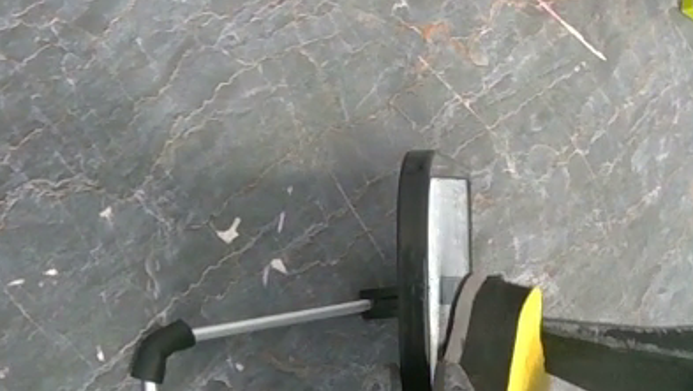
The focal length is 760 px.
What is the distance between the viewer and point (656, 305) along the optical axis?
471 mm

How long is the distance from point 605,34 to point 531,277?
149 mm

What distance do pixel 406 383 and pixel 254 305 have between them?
0.17 metres

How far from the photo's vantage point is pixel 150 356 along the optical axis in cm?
27.3

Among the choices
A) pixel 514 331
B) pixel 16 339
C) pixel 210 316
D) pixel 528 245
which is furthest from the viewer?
pixel 528 245

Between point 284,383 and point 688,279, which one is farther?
point 688,279

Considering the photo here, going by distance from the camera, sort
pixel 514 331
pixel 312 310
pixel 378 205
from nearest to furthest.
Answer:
pixel 514 331 → pixel 312 310 → pixel 378 205

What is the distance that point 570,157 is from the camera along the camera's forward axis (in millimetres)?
414

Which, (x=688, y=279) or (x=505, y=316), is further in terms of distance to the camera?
(x=688, y=279)

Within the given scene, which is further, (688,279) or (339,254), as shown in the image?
(688,279)

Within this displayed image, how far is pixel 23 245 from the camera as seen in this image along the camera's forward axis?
25.0 centimetres

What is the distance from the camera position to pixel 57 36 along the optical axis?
258 mm

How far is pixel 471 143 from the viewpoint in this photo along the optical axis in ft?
1.21

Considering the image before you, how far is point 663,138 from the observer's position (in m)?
0.47

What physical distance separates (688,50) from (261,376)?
0.36 meters

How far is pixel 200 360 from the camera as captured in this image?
0.933 feet

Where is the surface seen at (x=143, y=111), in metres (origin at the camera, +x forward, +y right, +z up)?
(0.274, -0.068, 0.028)

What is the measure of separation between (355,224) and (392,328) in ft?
0.17

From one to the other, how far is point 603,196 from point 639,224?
0.139ft

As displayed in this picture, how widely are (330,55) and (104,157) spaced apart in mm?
102

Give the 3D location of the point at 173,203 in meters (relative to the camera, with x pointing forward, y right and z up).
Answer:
(0.279, -0.060, -0.004)

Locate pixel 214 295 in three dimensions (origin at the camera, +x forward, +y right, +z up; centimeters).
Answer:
(28.8, -4.8, -3.8)

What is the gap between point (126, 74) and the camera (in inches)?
10.66
